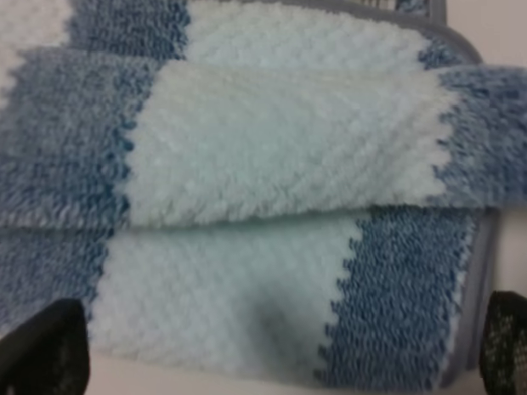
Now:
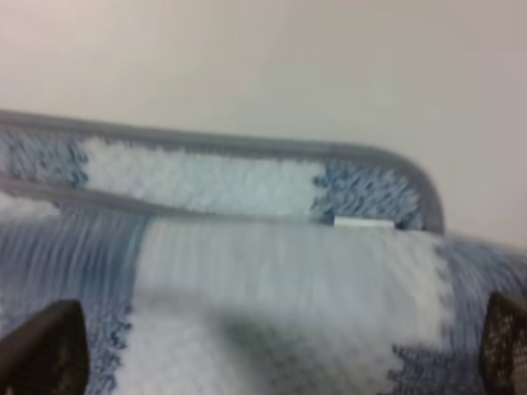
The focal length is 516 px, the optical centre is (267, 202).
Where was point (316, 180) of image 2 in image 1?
out of view
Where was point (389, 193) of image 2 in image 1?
out of view
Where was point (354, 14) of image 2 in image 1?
out of view
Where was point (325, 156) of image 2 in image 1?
out of view
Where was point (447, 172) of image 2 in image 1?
out of view
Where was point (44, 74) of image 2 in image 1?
out of view
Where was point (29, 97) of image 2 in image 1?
out of view
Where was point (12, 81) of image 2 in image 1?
out of view
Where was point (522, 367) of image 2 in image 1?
on the gripper
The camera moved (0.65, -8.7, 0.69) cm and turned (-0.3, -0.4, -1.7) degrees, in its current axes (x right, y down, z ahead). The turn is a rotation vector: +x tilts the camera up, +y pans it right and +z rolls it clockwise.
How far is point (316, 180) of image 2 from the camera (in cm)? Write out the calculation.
Match in image 1: out of view, so can't triangulate
Depth by eye ≈ 18.7 cm
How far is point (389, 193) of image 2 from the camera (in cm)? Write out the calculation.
Match in image 1: out of view, so can't triangulate
Depth by eye ≈ 18.6 cm
